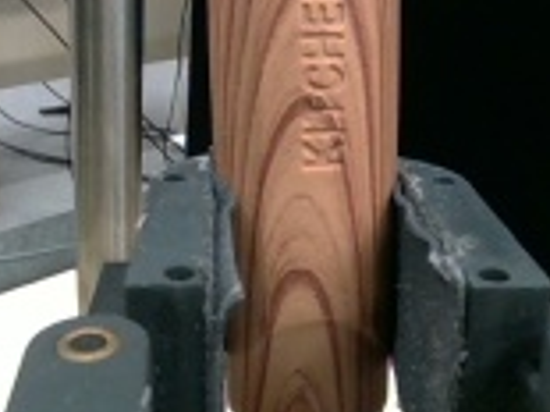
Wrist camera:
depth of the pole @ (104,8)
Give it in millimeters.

195 millimeters

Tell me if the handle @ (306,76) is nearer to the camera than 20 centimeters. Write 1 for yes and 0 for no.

1

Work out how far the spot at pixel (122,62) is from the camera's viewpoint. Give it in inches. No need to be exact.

8 inches

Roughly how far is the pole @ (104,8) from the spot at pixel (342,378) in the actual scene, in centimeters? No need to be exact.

13 centimeters

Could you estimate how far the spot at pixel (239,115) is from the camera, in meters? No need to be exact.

0.10 meters

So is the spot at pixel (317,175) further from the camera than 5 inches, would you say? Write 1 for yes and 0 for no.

0

